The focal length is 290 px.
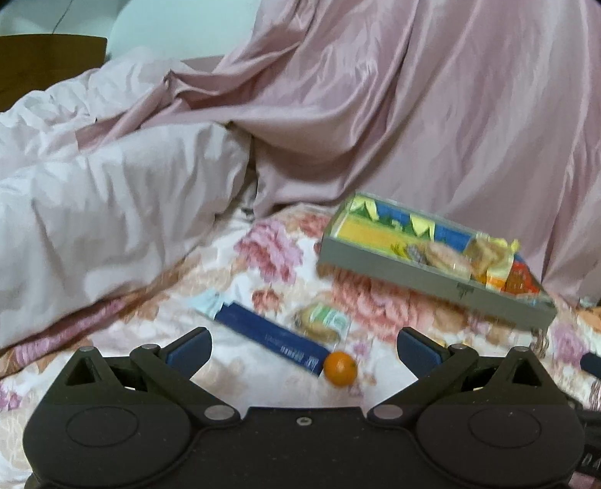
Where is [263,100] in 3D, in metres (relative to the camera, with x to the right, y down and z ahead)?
(-0.077, -0.301, 0.544)

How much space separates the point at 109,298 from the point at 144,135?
193 mm

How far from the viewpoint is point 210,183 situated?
38.5 centimetres

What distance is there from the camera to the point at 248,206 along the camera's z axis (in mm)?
522

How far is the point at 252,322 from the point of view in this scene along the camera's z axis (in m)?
0.299

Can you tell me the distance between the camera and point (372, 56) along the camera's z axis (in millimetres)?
504

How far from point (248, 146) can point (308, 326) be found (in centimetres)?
30.4

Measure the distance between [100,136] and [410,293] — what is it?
0.520m

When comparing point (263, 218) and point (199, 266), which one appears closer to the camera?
point (199, 266)

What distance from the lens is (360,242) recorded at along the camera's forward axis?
41.0 centimetres

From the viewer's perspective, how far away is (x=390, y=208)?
20.89 inches

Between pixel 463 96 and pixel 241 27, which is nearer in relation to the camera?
pixel 463 96

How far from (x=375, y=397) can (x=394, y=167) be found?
51.7cm

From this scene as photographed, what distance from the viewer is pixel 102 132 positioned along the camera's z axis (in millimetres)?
355

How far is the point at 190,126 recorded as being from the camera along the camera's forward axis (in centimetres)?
35.0

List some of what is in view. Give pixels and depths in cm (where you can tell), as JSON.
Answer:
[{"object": "wooden headboard", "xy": [44, 64]}, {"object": "rumpled pale quilt", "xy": [90, 188], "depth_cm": 21.7}, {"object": "small orange fruit", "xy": [340, 369], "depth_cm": 25.0}, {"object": "long blue packet", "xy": [270, 340], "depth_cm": 28.4}, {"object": "green-labelled cookie pack", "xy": [320, 322], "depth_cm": 31.0}, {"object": "grey tray", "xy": [428, 278], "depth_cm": 30.5}]

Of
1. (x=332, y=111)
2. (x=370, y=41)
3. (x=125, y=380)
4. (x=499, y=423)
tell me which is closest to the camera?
(x=499, y=423)

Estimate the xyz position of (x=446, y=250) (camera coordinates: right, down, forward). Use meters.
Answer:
(0.192, 0.006, 0.345)
